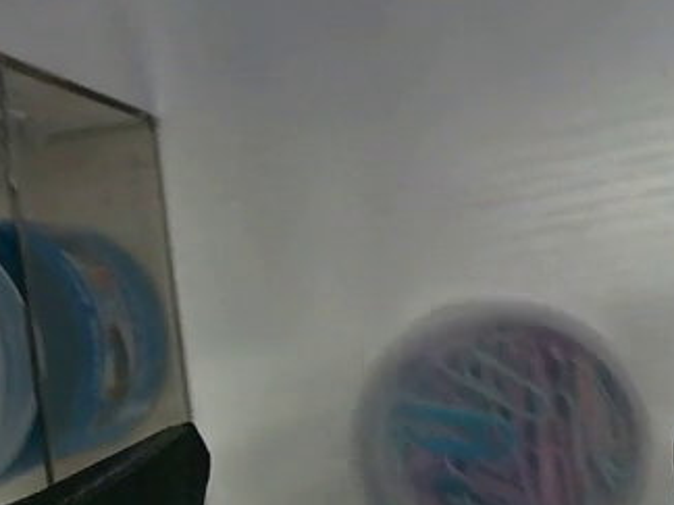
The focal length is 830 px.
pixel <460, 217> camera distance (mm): 210
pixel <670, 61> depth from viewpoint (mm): 196
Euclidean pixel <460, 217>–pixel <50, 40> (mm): 125
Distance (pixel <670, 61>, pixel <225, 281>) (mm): 128
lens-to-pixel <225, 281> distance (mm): 229
